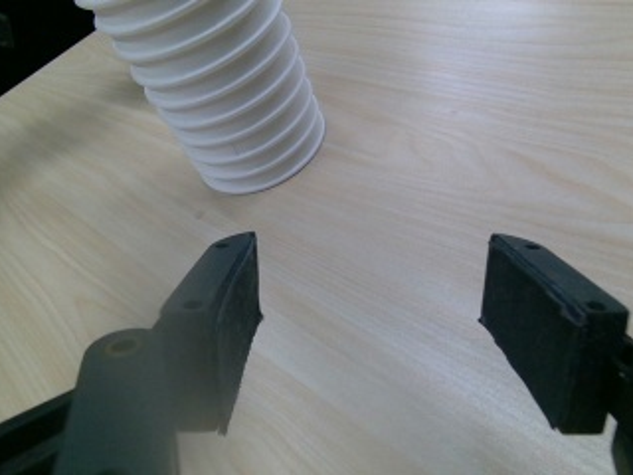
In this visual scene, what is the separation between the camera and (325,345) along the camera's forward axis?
183 millimetres

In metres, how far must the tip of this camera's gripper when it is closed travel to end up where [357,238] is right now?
0.100

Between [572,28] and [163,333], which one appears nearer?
[163,333]

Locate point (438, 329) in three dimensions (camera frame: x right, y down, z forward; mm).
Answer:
(49, 37, 171)

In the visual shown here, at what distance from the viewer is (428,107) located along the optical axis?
0.838 feet

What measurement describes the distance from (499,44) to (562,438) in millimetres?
237

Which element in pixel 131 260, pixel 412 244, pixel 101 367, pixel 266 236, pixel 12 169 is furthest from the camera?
pixel 12 169

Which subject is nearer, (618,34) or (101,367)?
(101,367)

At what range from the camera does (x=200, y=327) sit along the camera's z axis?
0.235 ft

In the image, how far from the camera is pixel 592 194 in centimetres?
18.5

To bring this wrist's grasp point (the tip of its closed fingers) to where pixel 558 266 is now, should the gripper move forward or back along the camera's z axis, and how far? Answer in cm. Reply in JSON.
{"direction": "back", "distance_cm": 2.9}

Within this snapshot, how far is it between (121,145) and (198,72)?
0.576ft

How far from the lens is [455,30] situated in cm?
29.7

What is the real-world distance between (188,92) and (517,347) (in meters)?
0.184

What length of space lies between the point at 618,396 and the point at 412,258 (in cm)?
12.8

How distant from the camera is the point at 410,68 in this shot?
0.286m

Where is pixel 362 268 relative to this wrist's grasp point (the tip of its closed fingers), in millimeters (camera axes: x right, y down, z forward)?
(8, 8, 88)

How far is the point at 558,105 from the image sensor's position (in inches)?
8.79

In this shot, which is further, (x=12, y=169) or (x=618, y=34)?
(x=12, y=169)

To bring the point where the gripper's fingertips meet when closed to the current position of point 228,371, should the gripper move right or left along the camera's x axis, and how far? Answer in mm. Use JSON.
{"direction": "left", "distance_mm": 30}

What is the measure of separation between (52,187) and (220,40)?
8.70 inches

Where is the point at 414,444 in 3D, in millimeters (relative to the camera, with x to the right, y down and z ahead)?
(34, 72, 148)

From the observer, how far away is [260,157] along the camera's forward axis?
0.240 metres

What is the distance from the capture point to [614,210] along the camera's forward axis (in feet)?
0.581

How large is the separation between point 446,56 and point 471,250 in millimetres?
159

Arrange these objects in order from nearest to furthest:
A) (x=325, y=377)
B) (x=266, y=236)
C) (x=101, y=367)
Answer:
(x=101, y=367), (x=325, y=377), (x=266, y=236)

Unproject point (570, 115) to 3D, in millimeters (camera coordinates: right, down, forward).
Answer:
(132, -63, 217)
